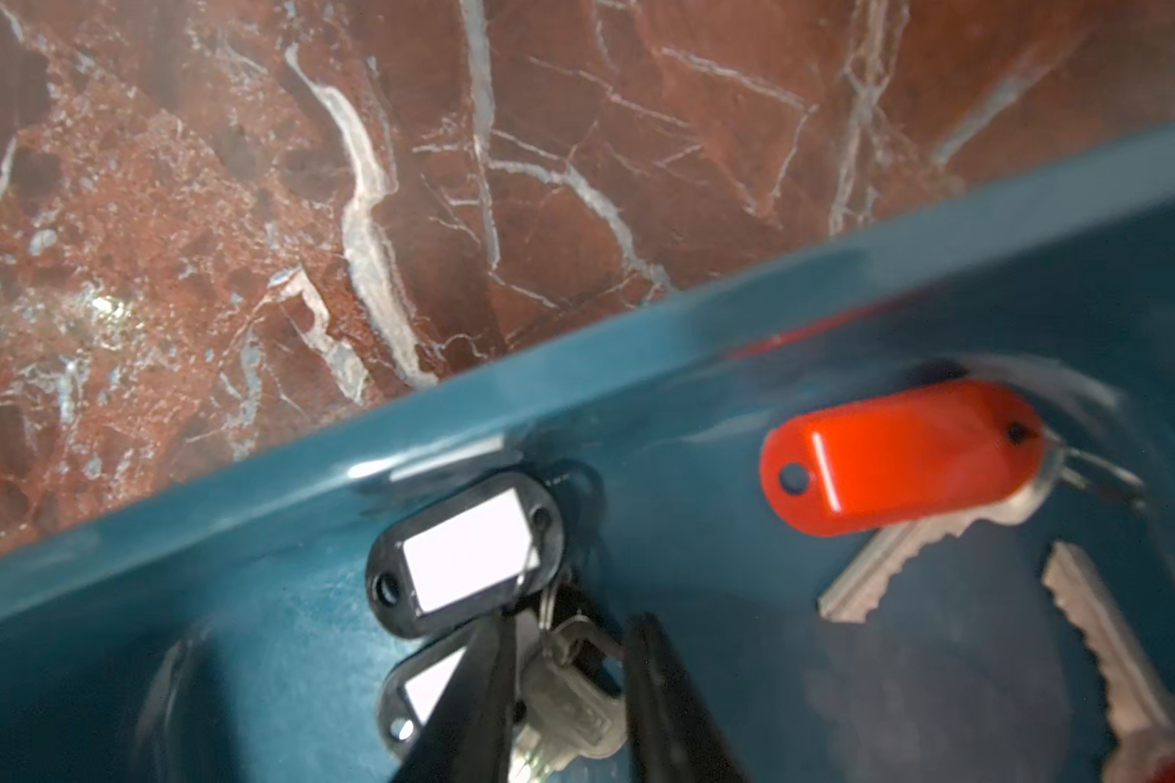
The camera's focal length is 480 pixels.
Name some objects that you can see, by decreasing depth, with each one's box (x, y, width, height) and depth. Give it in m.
- silver key: [509, 615, 118, 168]; 0.094 m
- silver key: [818, 434, 249, 189]; 0.093 m
- black key tag: [376, 624, 97, 135]; 0.092 m
- black key tag: [365, 472, 200, 166]; 0.091 m
- red key tag: [760, 378, 285, 158]; 0.088 m

